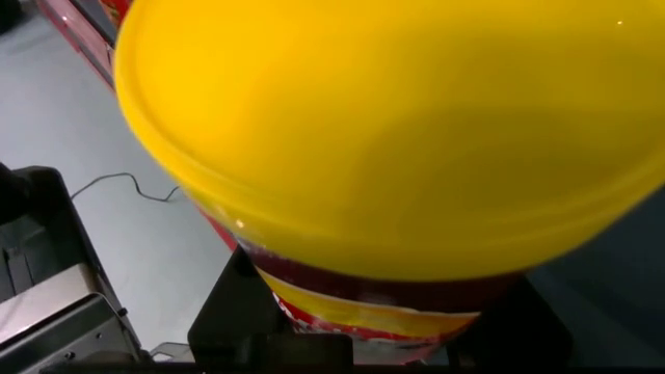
Find the depth of point (92, 197). (in m) Round it. Digits only.
1.4
How far into the scene is point (103, 248), counting from the camera, in m? Round it. Digits only.
1.3
Say how far point (62, 289) is from point (92, 197). (in m) Round it. Digits only.
1.2
Tell me the distance from the camera to point (79, 176). (in m) Round it. Digits only.
1.5
Is point (55, 83) less than 0.9 meters out from the lens?
no
how far away is point (21, 100) from the camera in this shot
(in m) Round it. Digits only.
1.7
